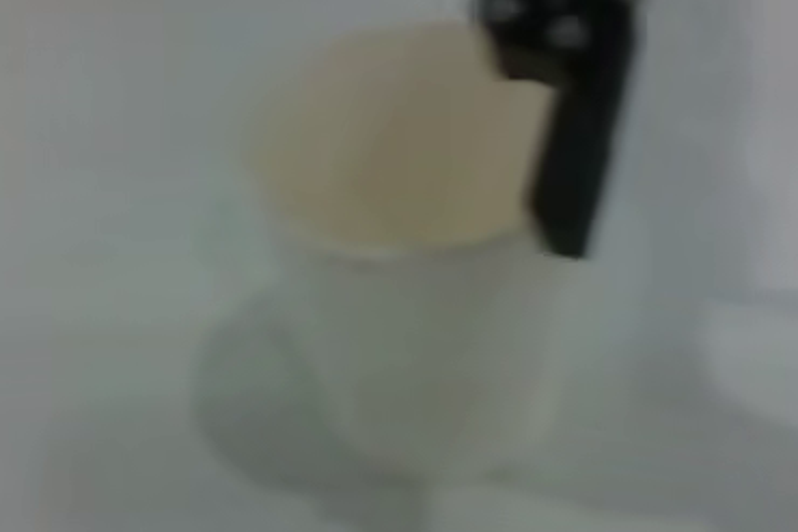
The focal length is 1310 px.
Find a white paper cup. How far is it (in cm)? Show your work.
Position in the image: (391, 156)
Edges: (383, 30), (463, 477)
Size in the image = sqrt((463 - 383)^2 + (477 - 30)^2) = 454 px
Real size: about 9.9 cm
Depth = focal length * real size / size in the image = 1310 * 9.9 / 454 = 28.6 cm
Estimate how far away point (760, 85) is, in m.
0.371
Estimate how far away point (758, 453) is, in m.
0.289
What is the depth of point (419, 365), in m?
0.254
